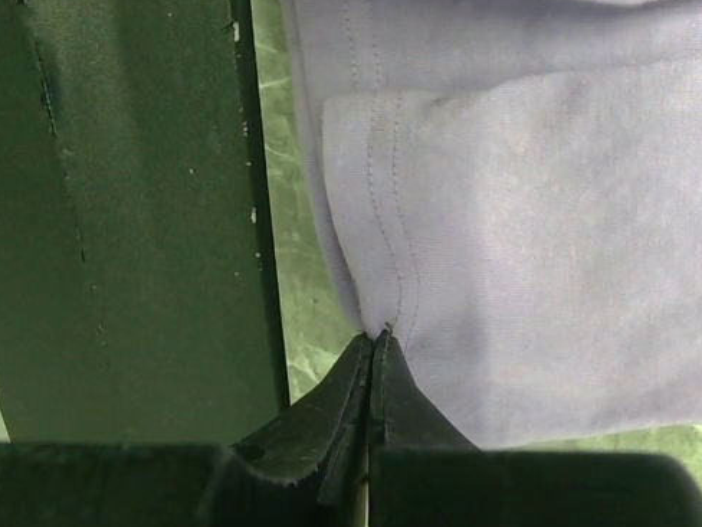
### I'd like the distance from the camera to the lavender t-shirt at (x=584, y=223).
about 15.2 centimeters

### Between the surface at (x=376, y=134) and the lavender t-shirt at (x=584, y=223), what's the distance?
about 6.3 centimeters

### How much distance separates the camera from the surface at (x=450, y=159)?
about 15.4 centimeters

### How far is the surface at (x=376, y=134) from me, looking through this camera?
about 15.7 centimeters

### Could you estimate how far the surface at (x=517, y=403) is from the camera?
about 17.2 centimeters

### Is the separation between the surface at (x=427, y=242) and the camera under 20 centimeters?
yep

